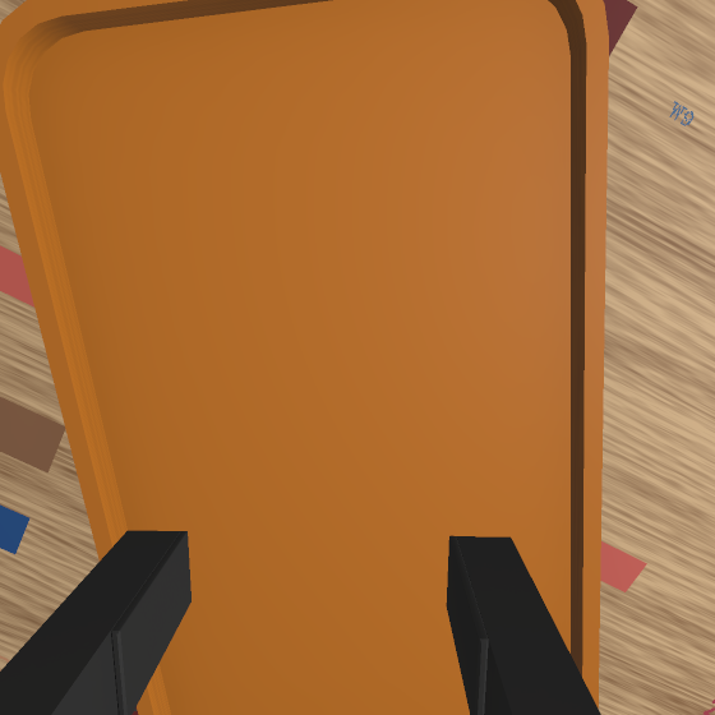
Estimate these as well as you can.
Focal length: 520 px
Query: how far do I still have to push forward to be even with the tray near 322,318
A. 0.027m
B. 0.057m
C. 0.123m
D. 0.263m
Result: B
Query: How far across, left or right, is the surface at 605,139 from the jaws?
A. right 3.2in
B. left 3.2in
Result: A
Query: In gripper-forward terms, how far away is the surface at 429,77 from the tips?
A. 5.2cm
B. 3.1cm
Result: A
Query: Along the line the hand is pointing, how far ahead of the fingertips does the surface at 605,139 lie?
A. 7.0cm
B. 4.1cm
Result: B
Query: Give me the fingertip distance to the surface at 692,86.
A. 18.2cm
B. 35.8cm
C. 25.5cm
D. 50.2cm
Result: A
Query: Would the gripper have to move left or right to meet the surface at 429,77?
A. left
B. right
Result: B
